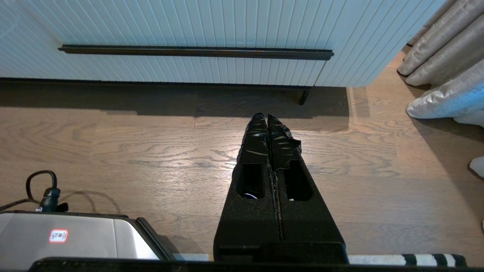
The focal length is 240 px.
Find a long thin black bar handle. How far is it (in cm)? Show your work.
Pixel: (196, 52)
Opposite edges: (58, 48), (333, 55)
Span in pixels = sqrt((333 - 58)**2 + (55 - 48)**2) = 275 px
Actual span ~ 59.1 cm
Distance = focal length * actual span / span in pixels = 240 * 59.1 / 275 = 51.6 cm
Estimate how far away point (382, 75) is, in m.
0.80
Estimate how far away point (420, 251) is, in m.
0.64
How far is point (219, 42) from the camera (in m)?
0.51
